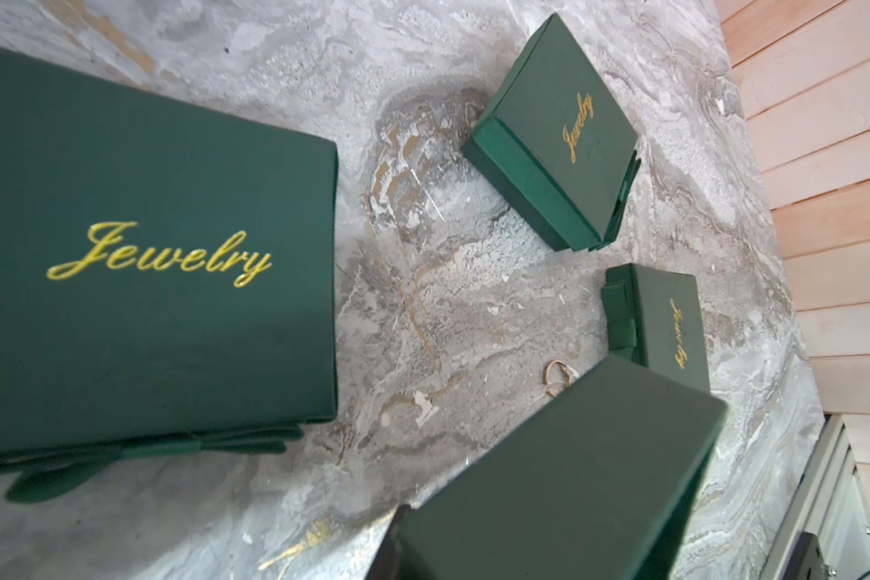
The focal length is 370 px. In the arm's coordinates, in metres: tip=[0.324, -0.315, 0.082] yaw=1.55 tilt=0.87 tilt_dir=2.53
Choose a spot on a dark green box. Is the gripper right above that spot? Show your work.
Dark green box: pixel (124, 354)
Where the gripper would land: (369, 474)
Error right in the image: about -0.075 m
Error up in the image: about 0.037 m
Image right, in the arm's axes = (cos(yaw), sin(yaw)) = (cos(1.55), sin(1.55)) = (0.021, 1.000)
Image up, in the arm's axes = (-sin(yaw), cos(yaw)) = (-1.000, 0.021)
Move = error right * image right + error up * image up = -0.075 * (0.021, 1.000) + 0.037 * (-1.000, 0.021) = (-0.039, -0.074) m
New position = tip + move = (0.324, -0.315) + (-0.039, -0.074) = (0.285, -0.389) m
Length of the move = sqrt((-0.039)^2 + (-0.074)^2) = 0.084 m
Lined up (within 0.02 m)? 0.084 >= 0.02, so no
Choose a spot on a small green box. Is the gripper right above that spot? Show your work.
Small green box: pixel (551, 143)
Where the gripper would land: (369, 474)
Error right in the image: about 0.069 m
Error up in the image: about 0.141 m
Image right, in the arm's axes = (cos(yaw), sin(yaw)) = (cos(1.55), sin(1.55)) = (0.021, 1.000)
Image up, in the arm's axes = (-sin(yaw), cos(yaw)) = (-1.000, 0.021)
Move = error right * image right + error up * image up = 0.069 * (0.021, 1.000) + 0.141 * (-1.000, 0.021) = (-0.140, 0.072) m
New position = tip + move = (0.324, -0.315) + (-0.140, 0.072) = (0.184, -0.243) m
Length of the move = sqrt((-0.140)^2 + 0.072^2) = 0.157 m
Lined up (within 0.02 m)? 0.157 >= 0.02, so no
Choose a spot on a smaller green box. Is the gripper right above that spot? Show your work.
Smaller green box: pixel (647, 298)
Where the gripper would land: (369, 474)
Error right in the image: about 0.170 m
Error up in the image: about 0.086 m
Image right, in the arm's axes = (cos(yaw), sin(yaw)) = (cos(1.55), sin(1.55)) = (0.021, 1.000)
Image up, in the arm's axes = (-sin(yaw), cos(yaw)) = (-1.000, 0.021)
Move = error right * image right + error up * image up = 0.170 * (0.021, 1.000) + 0.086 * (-1.000, 0.021) = (-0.082, 0.172) m
New position = tip + move = (0.324, -0.315) + (-0.082, 0.172) = (0.242, -0.143) m
Length of the move = sqrt((-0.082)^2 + 0.172^2) = 0.191 m
Lined up (within 0.02 m)? 0.191 >= 0.02, so no
